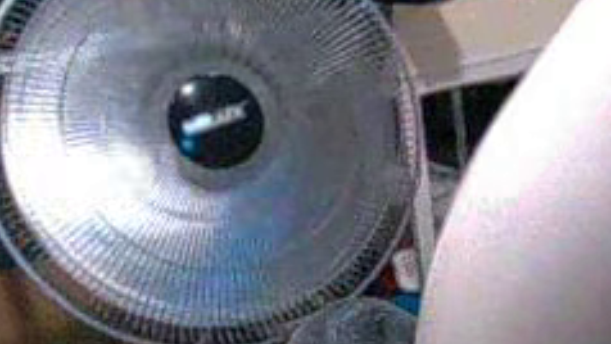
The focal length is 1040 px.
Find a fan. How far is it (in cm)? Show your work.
Location: (193, 111)
Opposite edges: (16, 258), (410, 82)
Apparent span = √((410 - 16)² + (258 - 82)²) = 432 px
Actual span ≈ 41.1 cm
Distance from the camera = focal length · actual span / apparent span = 1040 · 41.1 / 432 = 98.9 cm
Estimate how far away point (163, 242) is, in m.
0.961
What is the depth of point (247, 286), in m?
0.991
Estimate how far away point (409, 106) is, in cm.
105.9
